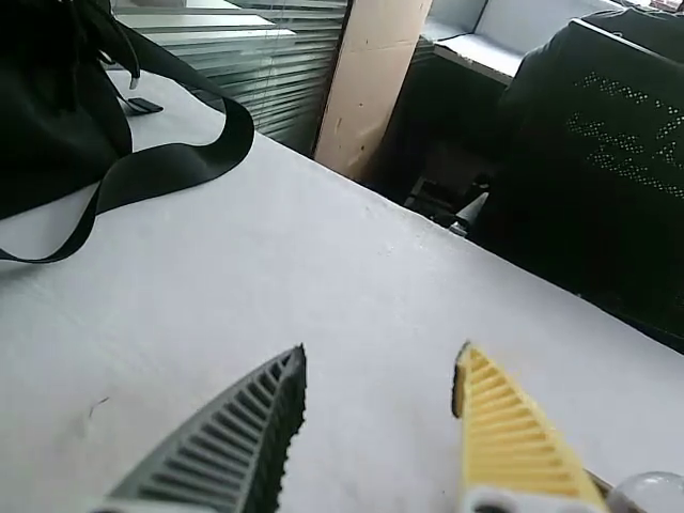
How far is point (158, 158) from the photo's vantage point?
0.311m

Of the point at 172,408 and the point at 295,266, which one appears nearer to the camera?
the point at 172,408

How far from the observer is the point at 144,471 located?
8.1 centimetres

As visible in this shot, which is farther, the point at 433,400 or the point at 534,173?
the point at 534,173

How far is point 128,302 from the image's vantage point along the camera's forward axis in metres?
0.241

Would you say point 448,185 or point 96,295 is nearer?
point 96,295

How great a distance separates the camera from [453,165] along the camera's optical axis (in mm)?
1321

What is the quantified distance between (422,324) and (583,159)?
26.3 cm

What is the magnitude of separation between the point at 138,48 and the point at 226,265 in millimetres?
148

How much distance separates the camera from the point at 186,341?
0.237 metres

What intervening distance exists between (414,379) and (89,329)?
0.545ft

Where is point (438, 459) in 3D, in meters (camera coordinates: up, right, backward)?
(-0.102, 0.051, -0.239)

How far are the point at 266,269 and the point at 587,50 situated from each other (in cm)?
32.9

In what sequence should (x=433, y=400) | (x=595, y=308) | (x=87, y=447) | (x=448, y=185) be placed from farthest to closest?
1. (x=448, y=185)
2. (x=595, y=308)
3. (x=433, y=400)
4. (x=87, y=447)

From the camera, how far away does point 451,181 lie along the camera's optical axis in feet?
4.398

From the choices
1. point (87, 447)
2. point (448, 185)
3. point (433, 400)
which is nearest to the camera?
point (87, 447)

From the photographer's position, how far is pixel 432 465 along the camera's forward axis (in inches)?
9.28

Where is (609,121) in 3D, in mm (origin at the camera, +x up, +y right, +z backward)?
(112, 237, -419)

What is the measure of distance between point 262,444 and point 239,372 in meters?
0.148

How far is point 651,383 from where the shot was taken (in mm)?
333

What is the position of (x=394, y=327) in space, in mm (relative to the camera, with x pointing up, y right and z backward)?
(-45, 36, -289)

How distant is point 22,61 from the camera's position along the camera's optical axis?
10.19 inches

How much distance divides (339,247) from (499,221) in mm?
265
